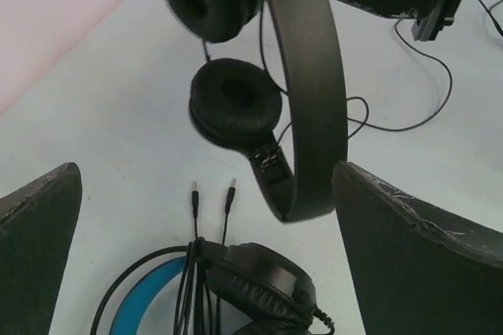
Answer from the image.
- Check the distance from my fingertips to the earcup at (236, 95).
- 6.0 in.
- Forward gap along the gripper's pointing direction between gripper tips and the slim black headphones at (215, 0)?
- 5.2 in.
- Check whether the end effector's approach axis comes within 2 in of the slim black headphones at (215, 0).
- Yes.
